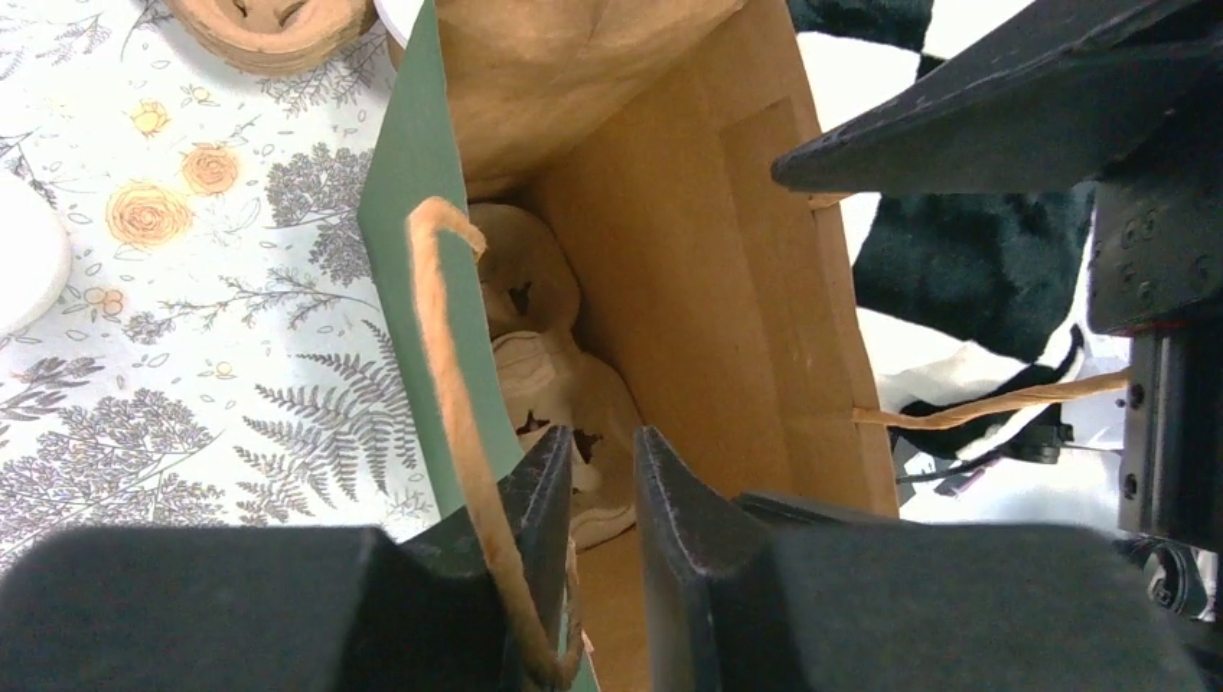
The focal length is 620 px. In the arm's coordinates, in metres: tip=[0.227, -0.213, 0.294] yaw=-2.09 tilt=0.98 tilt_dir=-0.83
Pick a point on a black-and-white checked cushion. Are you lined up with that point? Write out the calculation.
Black-and-white checked cushion: pixel (965, 260)
Going straight down, the gripper lands at: (429, 397)
Gap right in the picture ≈ 0.284 m
Gap up in the picture ≈ 0.085 m
Picture right, in the arm's axes = (cos(yaw), sin(yaw)) = (cos(-2.09), sin(-2.09)) = (-0.496, -0.868)
Picture up, in the arm's axes = (-sin(yaw), cos(yaw)) = (0.868, -0.496)
Move = gap right × picture right + gap up × picture up = 0.284 × (-0.496, -0.868) + 0.085 × (0.868, -0.496) = (-0.067, -0.289) m
Target = tip + move = (0.227, -0.213) + (-0.067, -0.289) = (0.160, -0.502) m
Length of the move = √((-0.067)² + (-0.289)²) = 0.297 m
Lined up (within 0.02 m)? 0.297 ≥ 0.02, so no
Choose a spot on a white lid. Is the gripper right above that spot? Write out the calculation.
White lid: pixel (36, 251)
Going straight down, the gripper lands at: (429, 397)
Gap right in the picture ≈ -0.195 m
Gap up in the picture ≈ 0.075 m
Picture right, in the arm's axes = (cos(yaw), sin(yaw)) = (cos(-2.09), sin(-2.09)) = (-0.496, -0.868)
Picture up, in the arm's axes = (-sin(yaw), cos(yaw)) = (0.868, -0.496)
Move = gap right × picture right + gap up × picture up = -0.195 × (-0.496, -0.868) + 0.075 × (0.868, -0.496) = (0.162, 0.132) m
Target = tip + move = (0.227, -0.213) + (0.162, 0.132) = (0.389, -0.081) m
Length of the move = √(0.162² + 0.132²) = 0.209 m
Lined up (within 0.02 m)? 0.209 ≥ 0.02, so no
